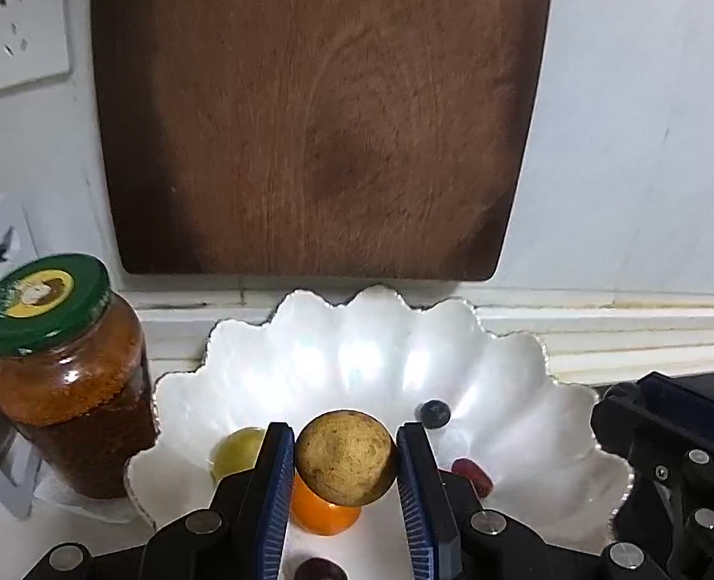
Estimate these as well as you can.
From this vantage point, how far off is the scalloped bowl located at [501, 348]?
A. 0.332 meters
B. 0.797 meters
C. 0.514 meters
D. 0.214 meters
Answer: A.
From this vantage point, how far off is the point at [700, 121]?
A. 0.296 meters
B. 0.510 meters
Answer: A.
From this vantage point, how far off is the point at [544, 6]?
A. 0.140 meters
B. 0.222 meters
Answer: B.
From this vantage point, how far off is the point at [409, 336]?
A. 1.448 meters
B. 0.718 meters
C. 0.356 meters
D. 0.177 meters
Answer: C.
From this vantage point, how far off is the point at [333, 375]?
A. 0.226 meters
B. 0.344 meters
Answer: B.
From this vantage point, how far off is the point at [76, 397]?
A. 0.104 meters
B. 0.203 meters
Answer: B.
